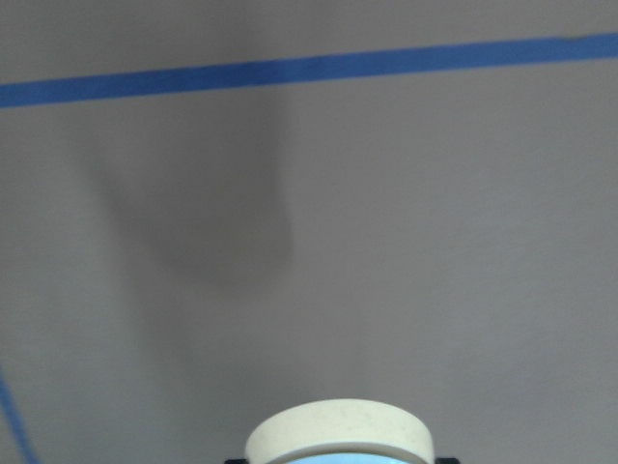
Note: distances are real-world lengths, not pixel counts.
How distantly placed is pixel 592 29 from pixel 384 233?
122mm

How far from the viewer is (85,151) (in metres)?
0.208

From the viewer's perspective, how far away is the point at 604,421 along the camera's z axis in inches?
10.66

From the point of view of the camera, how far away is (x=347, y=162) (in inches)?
8.22

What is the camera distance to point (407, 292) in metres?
0.237

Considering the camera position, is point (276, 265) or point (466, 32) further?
point (276, 265)

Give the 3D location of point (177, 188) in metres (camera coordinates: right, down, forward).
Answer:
(-0.063, -0.022, 0.215)

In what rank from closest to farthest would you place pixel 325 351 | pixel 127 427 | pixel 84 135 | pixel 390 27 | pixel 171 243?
pixel 390 27 → pixel 84 135 → pixel 171 243 → pixel 325 351 → pixel 127 427

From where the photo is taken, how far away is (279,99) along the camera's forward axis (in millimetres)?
198

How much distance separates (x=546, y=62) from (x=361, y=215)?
10.3cm

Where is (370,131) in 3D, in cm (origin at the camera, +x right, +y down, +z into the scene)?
(2.8, -4.6, 20.3)

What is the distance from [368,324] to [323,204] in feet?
0.242

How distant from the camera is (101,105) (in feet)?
0.657

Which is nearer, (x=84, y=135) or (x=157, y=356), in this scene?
(x=84, y=135)

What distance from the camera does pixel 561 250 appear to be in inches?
8.94

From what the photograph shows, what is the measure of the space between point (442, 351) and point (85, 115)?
21.9 centimetres

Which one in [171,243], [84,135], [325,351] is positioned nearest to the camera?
[84,135]

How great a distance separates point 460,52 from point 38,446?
1.070 ft

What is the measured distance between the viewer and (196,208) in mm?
219

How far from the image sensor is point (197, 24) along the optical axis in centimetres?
18.6

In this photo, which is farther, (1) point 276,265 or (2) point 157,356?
(2) point 157,356

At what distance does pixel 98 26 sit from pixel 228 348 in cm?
16.9

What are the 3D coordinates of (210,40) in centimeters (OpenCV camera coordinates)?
(-4.1, -8.1, 18.8)
